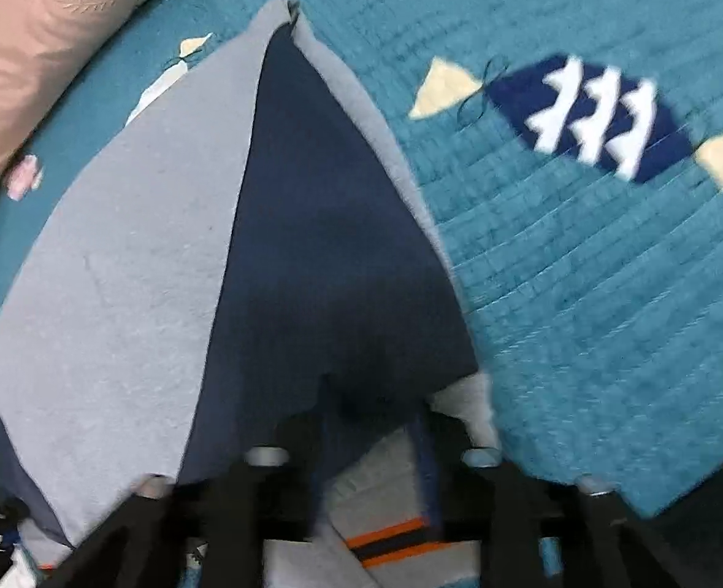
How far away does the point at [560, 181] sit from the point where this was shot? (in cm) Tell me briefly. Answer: It's roughly 13.0 cm from the lens.
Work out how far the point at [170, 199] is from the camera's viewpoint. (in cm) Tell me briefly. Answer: Estimated at 18.8 cm.
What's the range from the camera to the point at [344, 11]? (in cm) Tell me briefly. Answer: I'd say 18.0 cm.
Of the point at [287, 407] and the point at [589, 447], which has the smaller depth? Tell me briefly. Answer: Should be the point at [589, 447].
